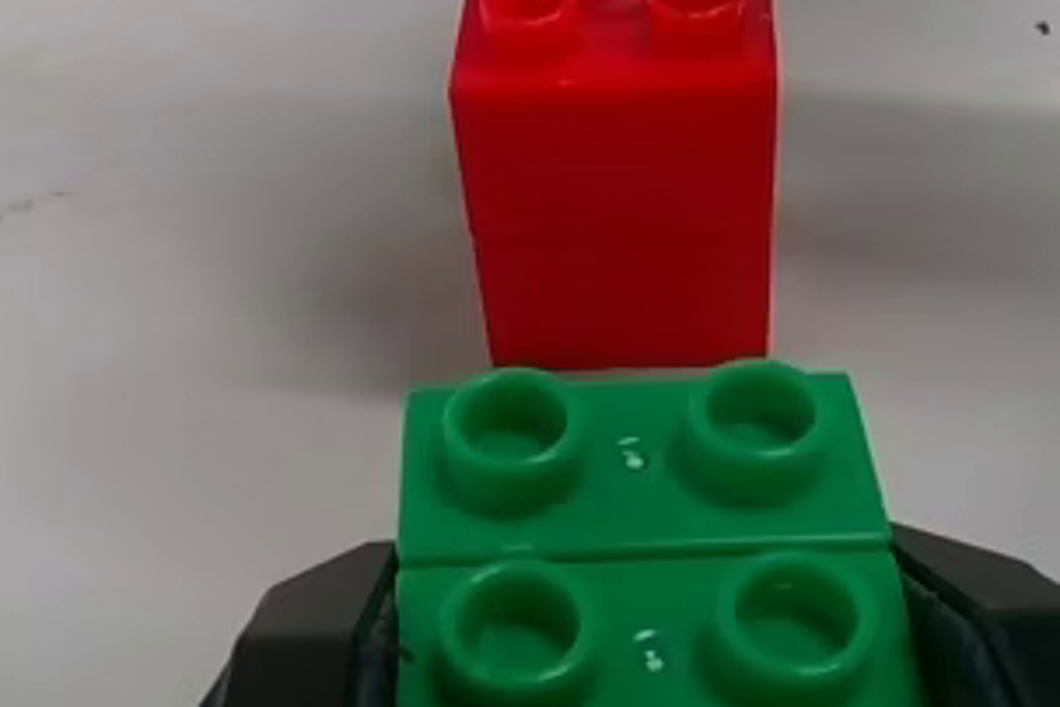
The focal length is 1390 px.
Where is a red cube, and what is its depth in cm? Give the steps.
Pixel: (617, 43)
Edge pixels: (457, 135), (776, 125)
Size in pixels = sqrt((776 - 457)^2 + (135 - 125)^2) = 319 px
True size ≈ 2.9 cm
Distance = focal length * true size / size in pixels = 1390 * 2.9 / 319 = 12.6 cm
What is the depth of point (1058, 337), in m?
0.148
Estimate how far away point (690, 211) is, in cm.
13.1
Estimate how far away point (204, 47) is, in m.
0.204
